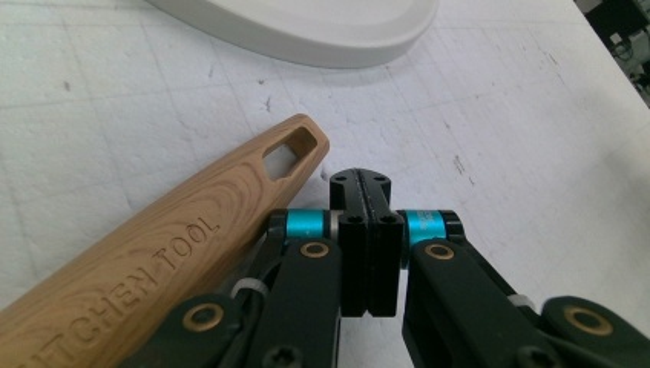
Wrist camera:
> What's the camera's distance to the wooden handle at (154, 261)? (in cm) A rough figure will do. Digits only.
6
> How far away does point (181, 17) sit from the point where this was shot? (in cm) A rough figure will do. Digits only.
11
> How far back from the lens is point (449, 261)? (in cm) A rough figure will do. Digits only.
7
